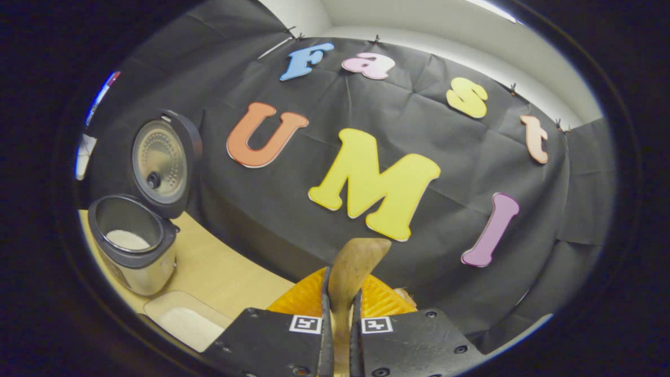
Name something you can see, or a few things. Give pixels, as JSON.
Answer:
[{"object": "tray", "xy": [188, 319]}, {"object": "cooker", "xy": [130, 246]}]

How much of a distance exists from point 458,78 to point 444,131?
424 millimetres

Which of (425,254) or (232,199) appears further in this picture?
(232,199)

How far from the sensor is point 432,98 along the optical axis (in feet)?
1.973

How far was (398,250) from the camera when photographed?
511 millimetres

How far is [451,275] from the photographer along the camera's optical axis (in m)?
0.456

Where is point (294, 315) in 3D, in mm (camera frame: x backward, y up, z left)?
(-62, -63, 19)

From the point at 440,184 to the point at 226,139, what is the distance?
0.887m

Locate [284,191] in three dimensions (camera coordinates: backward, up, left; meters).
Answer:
(-0.628, -0.011, 0.175)

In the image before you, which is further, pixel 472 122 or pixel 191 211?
pixel 191 211

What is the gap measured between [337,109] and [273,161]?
33.3 centimetres

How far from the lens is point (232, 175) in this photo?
26.80 inches

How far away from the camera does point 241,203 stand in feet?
2.119

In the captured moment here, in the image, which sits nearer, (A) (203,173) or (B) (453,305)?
(B) (453,305)

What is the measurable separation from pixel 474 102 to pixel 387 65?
0.445 metres

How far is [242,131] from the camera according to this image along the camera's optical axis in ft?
2.380

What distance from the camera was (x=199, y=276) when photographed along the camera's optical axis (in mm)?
368

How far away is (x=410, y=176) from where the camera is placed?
1.797ft
